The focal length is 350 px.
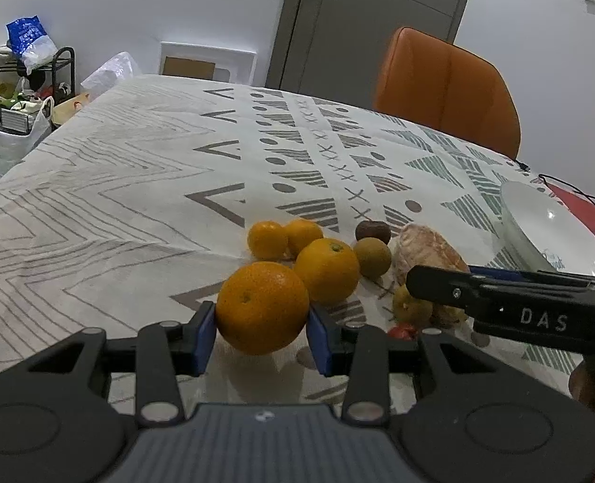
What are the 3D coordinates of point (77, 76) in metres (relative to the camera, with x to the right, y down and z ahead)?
(-1.100, -0.839, 1.383)

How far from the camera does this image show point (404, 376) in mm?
179

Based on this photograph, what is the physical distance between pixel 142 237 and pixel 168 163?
0.092 m

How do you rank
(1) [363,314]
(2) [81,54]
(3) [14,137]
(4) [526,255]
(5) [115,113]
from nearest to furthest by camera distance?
1. (1) [363,314]
2. (4) [526,255]
3. (5) [115,113]
4. (3) [14,137]
5. (2) [81,54]

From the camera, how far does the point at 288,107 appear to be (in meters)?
0.437

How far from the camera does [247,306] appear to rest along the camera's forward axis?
135 mm

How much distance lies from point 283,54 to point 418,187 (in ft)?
4.687

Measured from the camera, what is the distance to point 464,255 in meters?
0.282

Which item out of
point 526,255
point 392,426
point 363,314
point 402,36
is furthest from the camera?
point 402,36

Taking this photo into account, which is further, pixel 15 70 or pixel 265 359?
pixel 15 70

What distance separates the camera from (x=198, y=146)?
302 millimetres

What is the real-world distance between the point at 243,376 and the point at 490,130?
911 millimetres

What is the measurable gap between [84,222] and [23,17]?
74.36 inches

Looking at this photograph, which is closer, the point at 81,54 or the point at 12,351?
the point at 12,351

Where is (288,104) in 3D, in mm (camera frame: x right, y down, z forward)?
(-10, -183, 445)

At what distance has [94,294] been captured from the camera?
163 millimetres

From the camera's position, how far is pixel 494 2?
1.141 meters

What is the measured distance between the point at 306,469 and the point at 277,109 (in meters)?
0.425

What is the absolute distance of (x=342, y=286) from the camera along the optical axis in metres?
0.194

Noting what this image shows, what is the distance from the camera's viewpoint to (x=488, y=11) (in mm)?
1195

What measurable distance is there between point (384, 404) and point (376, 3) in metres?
1.769

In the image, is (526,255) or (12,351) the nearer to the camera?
(12,351)

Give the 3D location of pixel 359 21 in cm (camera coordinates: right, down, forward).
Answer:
(32.0, -103.4, 141.2)
